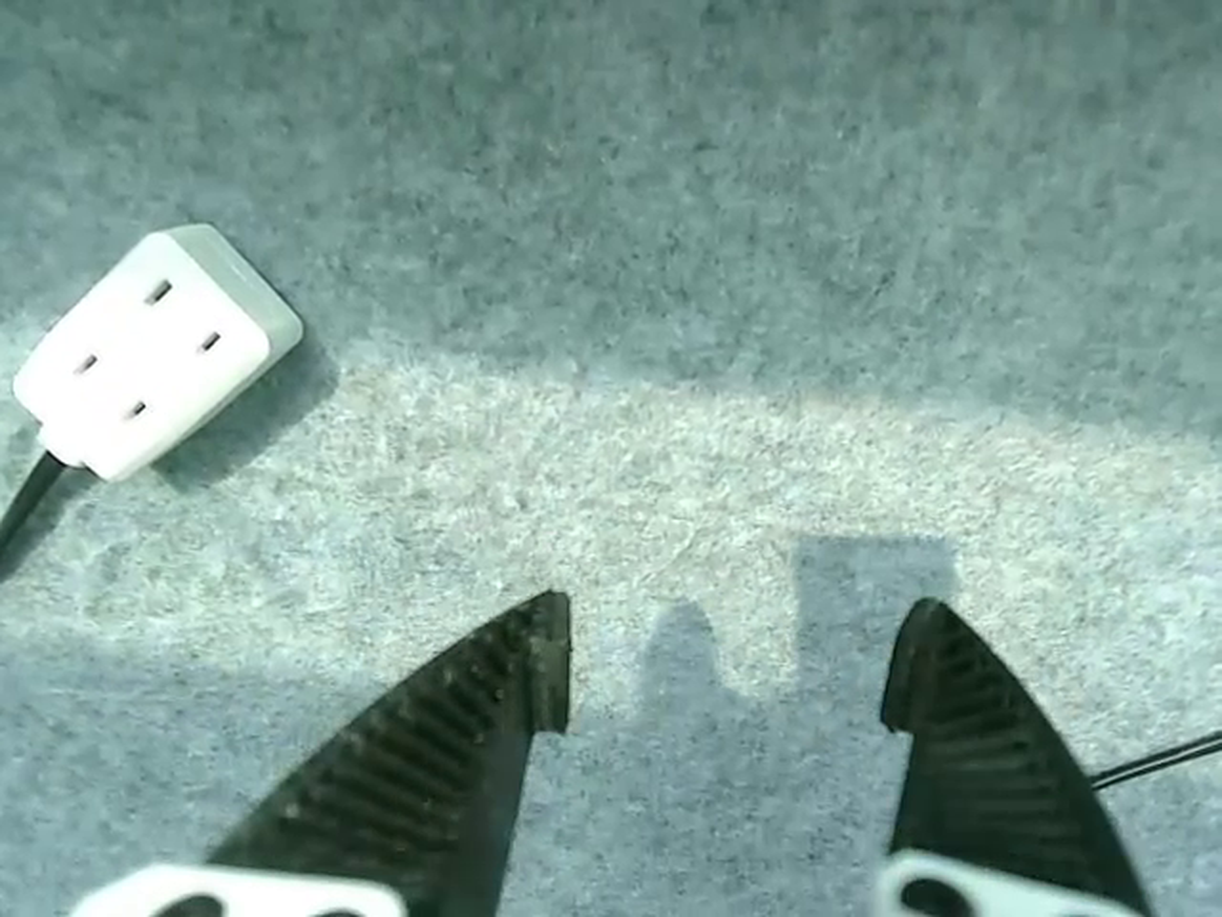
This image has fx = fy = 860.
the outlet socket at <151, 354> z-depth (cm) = 16.4
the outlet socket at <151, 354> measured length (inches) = 2.3
